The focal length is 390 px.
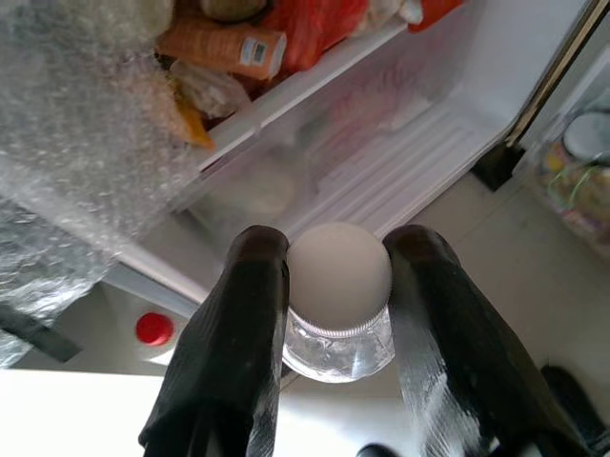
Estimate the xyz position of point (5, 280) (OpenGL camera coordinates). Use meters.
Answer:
(-0.137, -0.024, -0.175)

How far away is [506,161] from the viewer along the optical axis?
71.2 cm

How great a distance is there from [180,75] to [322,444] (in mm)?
595

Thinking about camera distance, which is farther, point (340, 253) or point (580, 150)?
point (580, 150)

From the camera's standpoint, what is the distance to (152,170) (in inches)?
8.98

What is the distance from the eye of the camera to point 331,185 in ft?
2.171

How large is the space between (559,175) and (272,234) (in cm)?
59.7

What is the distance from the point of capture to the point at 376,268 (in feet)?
0.302

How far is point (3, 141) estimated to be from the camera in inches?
6.01

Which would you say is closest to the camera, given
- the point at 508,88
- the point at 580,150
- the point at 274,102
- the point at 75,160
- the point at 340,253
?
the point at 340,253

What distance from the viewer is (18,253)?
0.175 m

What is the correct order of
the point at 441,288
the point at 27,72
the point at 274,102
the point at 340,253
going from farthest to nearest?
the point at 274,102
the point at 27,72
the point at 340,253
the point at 441,288

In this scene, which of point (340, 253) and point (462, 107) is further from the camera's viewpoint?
point (462, 107)

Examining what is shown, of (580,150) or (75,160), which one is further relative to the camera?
(580,150)

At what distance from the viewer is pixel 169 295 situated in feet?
1.070

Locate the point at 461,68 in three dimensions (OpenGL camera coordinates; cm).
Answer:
(26.5, 27.6, -66.2)

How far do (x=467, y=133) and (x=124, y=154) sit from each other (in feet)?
2.068

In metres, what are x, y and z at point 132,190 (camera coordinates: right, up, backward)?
(-0.099, 0.021, -0.220)

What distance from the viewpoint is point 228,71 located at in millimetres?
393

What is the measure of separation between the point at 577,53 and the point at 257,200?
0.477 m

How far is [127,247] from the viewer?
0.234 meters

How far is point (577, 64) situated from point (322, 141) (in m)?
0.356

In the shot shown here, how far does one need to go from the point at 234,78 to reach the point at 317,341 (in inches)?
14.06
